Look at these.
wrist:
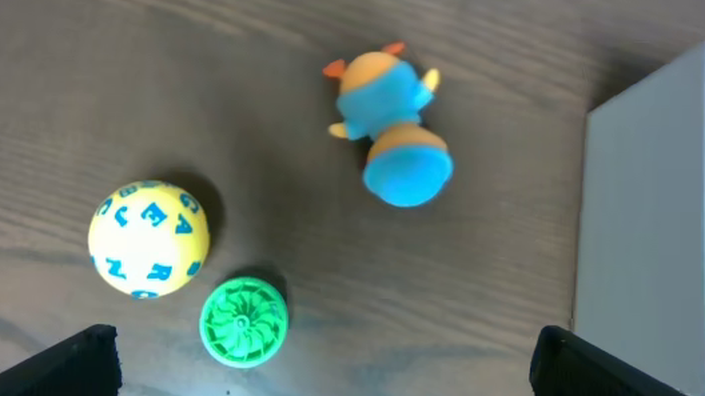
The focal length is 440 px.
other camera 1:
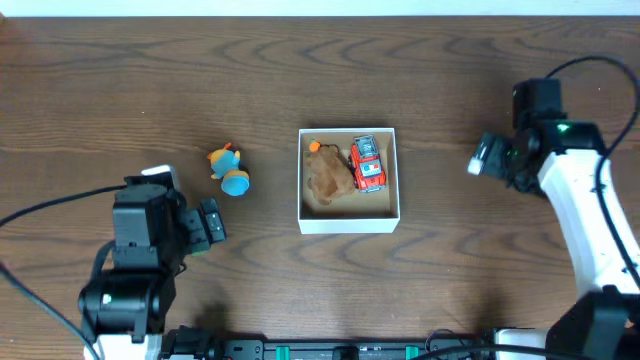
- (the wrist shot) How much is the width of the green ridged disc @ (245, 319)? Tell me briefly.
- A gripper closing on the green ridged disc @ (245, 319) needs an opening of about 5.1 cm.
